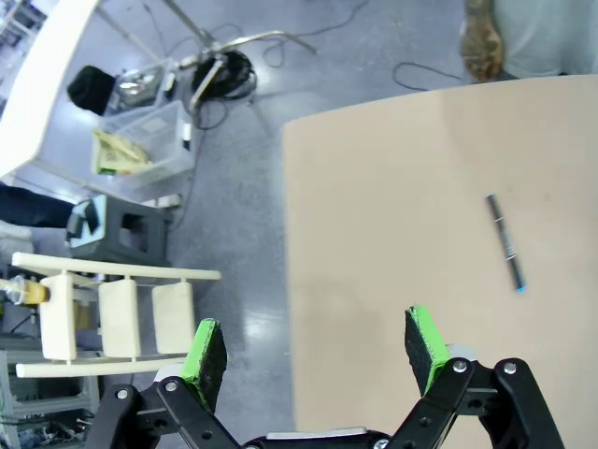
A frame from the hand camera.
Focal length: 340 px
> Which sits further from the lens, the spot at [112, 23] or the spot at [590, 263]?
The spot at [112, 23].
> From where the camera is, is the spot at [176, 63] the more distant one compared to the spot at [474, 240]? (yes/no)
Yes.
> Which has more distance from the camera: the spot at [542, 99] or the spot at [238, 71]?
The spot at [238, 71].
> Can you estimate how far the spot at [176, 63] is from the spot at [112, 23], in feet? Don't use digits.
Two feet.
